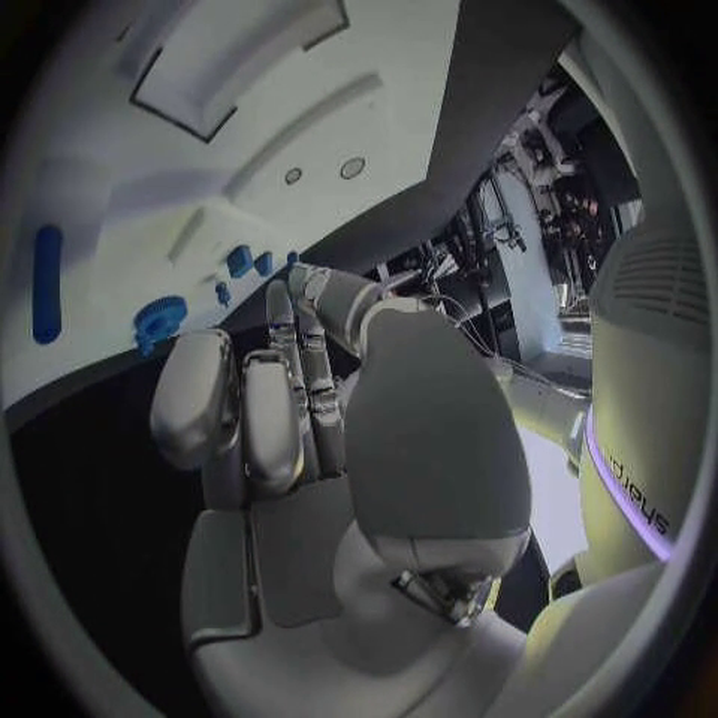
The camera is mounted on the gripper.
**Question:** The spot at column 504, row 181 is less than 100 centimeters from camera, true? Reply YES or NO.
**Answer:** NO.

**Question:** how far away is the spot at column 281, row 136 from the camera in this shot
No need to be exact. Tell me briefly.
**Answer:** It's roughly 9 centimeters from the lens.

**Question:** Which has the larger distance to the camera, the spot at column 228, row 232 or the spot at column 334, row 132? Tell me briefly.
**Answer:** The spot at column 228, row 232 is further.

